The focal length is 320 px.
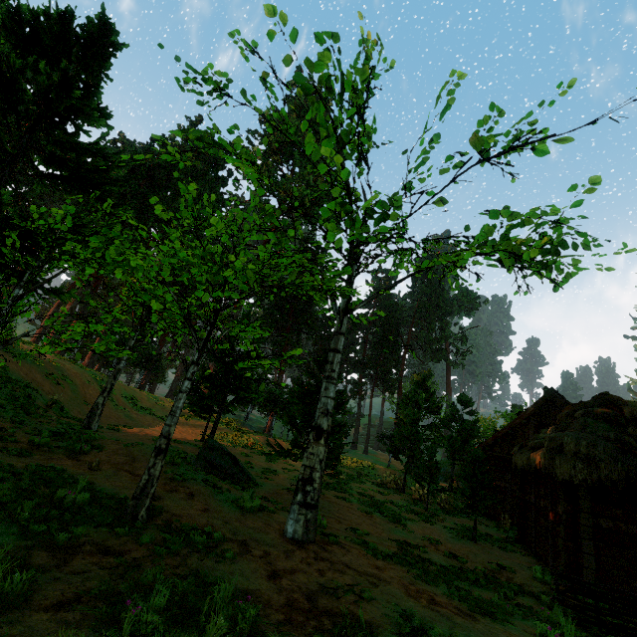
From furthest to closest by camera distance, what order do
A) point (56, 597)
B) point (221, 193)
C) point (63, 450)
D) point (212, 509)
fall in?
point (221, 193)
point (63, 450)
point (212, 509)
point (56, 597)

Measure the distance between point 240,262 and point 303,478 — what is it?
18.4 feet

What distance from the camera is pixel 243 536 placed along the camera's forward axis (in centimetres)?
681

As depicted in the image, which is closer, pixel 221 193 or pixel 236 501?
pixel 236 501

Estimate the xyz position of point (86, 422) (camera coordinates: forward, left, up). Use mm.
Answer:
(15672, 11436, -5118)

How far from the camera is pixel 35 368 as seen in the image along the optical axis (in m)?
18.7

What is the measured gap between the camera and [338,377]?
13.8 metres

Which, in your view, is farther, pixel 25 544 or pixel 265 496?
pixel 265 496

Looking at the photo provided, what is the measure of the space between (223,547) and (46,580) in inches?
111

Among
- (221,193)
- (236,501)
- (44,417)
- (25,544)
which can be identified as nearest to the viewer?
(25,544)

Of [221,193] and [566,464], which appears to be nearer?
[566,464]

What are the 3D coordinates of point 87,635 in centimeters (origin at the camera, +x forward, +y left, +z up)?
(329, 239, -328)

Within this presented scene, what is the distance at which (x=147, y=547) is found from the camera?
528 cm

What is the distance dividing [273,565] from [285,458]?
6824mm

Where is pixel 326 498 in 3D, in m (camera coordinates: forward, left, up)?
(15.12, -0.40, -8.53)

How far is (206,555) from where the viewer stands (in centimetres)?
549

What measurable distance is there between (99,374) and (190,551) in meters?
25.4

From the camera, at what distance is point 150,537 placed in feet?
18.0

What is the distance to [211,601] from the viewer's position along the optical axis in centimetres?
389

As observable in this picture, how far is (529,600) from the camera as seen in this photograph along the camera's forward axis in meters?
8.82

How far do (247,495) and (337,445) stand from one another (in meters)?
7.17

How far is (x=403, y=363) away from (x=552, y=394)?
43548 mm

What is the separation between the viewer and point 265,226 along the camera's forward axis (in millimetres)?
8477
